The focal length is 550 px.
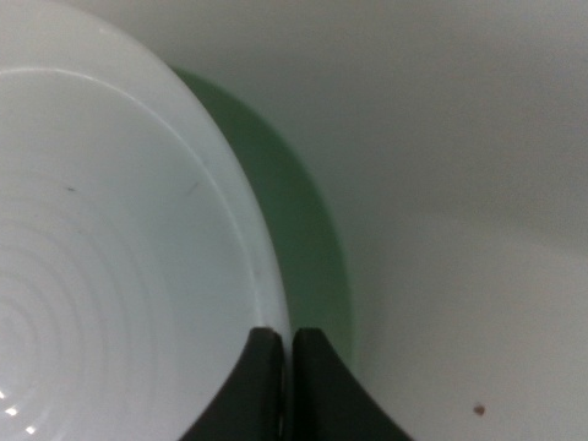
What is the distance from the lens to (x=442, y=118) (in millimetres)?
170

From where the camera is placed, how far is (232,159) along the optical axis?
15.9 centimetres

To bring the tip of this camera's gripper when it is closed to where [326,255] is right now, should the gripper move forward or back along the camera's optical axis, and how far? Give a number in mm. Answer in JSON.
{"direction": "forward", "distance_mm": 51}

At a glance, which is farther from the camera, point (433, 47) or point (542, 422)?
point (433, 47)

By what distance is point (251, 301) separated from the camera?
5.43 inches

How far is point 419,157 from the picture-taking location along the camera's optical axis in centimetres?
16.9

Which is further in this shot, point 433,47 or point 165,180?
point 433,47

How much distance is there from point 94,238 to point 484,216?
4.25 inches

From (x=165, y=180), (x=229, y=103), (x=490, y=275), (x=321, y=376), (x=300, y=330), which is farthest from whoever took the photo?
(x=229, y=103)

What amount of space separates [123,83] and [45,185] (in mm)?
33

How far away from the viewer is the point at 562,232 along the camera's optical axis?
0.526 feet

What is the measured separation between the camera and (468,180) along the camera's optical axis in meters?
0.166

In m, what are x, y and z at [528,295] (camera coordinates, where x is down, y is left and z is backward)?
(0.021, -0.064, -0.159)

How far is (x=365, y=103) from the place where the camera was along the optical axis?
0.175 meters

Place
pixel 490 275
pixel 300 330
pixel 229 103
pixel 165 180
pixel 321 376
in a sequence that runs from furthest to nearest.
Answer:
pixel 229 103, pixel 490 275, pixel 165 180, pixel 300 330, pixel 321 376

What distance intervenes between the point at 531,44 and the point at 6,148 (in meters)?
0.150

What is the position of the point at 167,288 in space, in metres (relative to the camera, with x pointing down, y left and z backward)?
(0.017, 0.031, -0.135)

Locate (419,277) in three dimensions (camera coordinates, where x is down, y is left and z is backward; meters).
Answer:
(0.017, -0.036, -0.164)

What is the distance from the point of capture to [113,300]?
0.134m

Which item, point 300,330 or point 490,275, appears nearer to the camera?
point 300,330

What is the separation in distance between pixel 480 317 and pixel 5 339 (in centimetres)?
12.8

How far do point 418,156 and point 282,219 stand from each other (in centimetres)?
4.5

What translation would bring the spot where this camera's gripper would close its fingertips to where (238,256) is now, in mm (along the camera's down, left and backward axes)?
(-23, 12, -21)

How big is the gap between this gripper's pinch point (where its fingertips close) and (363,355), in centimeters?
5.0

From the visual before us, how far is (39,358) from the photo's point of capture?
13.6 cm

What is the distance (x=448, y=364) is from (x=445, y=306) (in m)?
0.016

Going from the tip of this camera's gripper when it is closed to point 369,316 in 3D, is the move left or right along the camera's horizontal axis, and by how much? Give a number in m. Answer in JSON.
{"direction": "right", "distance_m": 0.025}
